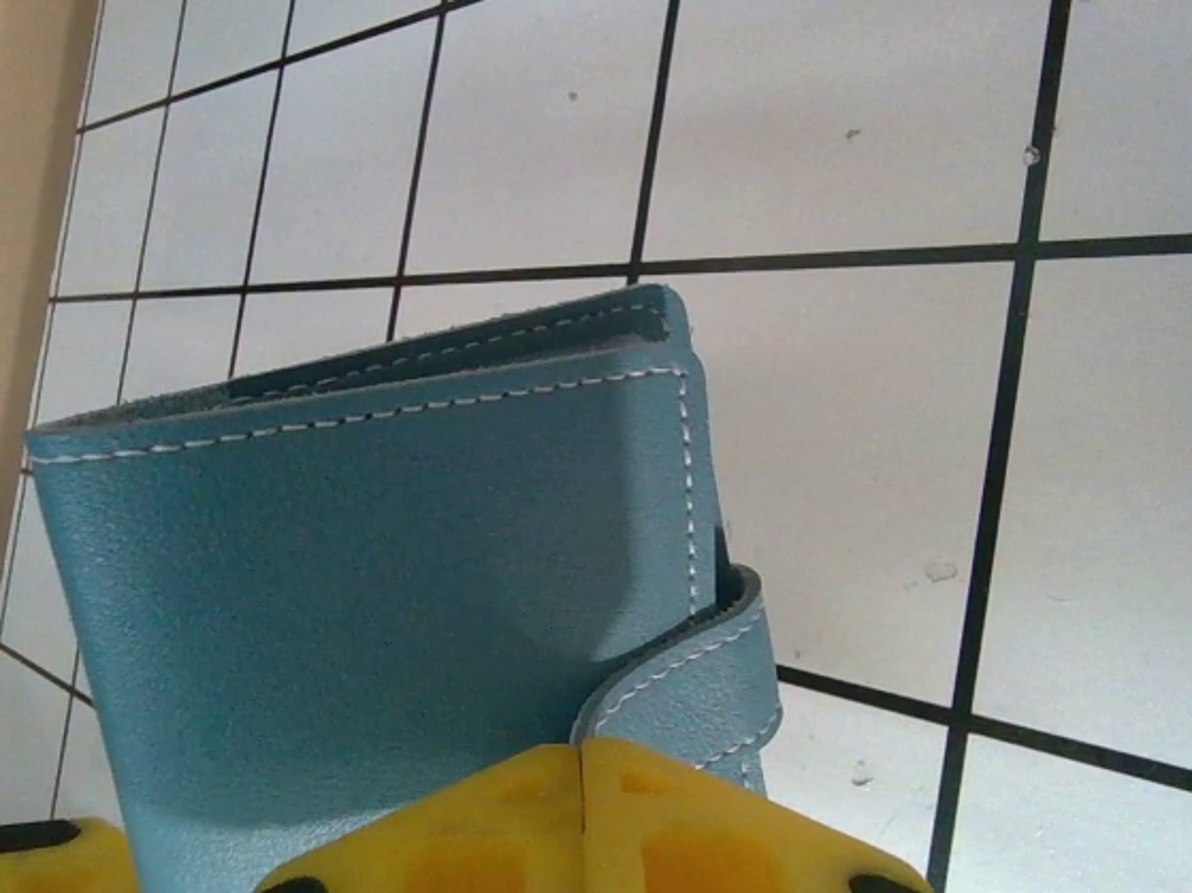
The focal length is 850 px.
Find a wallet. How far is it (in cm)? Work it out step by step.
Pixel: (376, 572)
Edges: (94, 692), (719, 530)
Span in the image = √((719 − 94)² + (692 − 530)²) = 646 px
Actual span ≈ 6.9 cm
Depth = focal length × actual span / span in the image = 850 × 6.9 / 646 = 9.1 cm
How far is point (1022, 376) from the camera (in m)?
0.174
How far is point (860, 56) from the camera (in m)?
0.203
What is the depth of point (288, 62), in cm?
36.0
